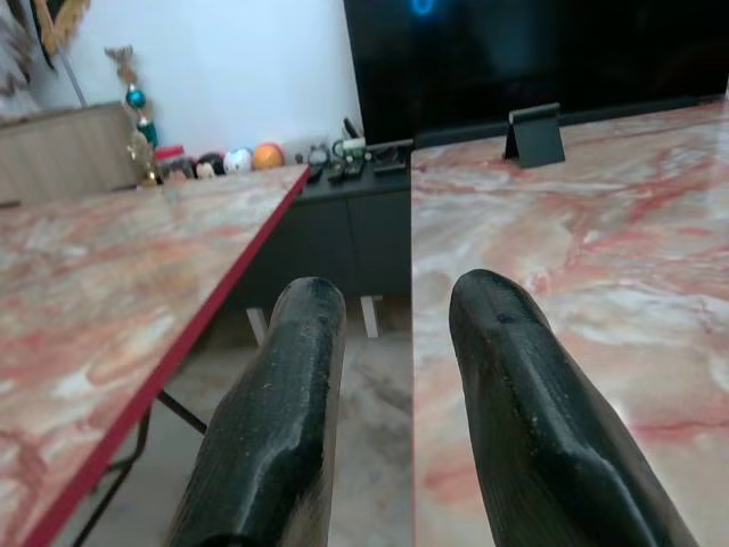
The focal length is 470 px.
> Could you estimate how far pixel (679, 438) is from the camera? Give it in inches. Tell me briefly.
Pixel (679, 438) appears at a camera distance of 8.9 inches.
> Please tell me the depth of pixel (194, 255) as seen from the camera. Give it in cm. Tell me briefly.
Pixel (194, 255) lies at roughly 57.3 centimeters from the camera.
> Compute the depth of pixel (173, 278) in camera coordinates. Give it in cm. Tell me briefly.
The camera is separated from pixel (173, 278) by 51.9 centimeters.
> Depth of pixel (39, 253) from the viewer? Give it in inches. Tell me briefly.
Measured from the camera, pixel (39, 253) is 27.6 inches away.
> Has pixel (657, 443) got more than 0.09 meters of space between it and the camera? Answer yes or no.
Yes
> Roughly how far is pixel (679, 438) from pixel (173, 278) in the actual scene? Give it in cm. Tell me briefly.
The distance separating pixel (679, 438) and pixel (173, 278) is roughly 47.8 centimeters.
